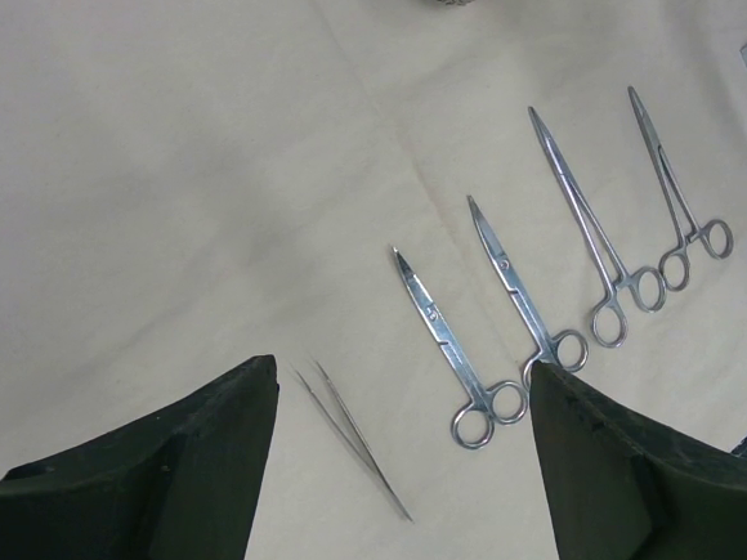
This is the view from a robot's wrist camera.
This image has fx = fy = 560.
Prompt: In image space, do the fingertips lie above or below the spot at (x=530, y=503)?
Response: above

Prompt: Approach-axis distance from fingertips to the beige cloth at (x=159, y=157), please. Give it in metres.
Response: 0.14 m

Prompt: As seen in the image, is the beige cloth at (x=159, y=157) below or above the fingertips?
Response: above

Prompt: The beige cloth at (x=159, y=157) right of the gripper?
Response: no

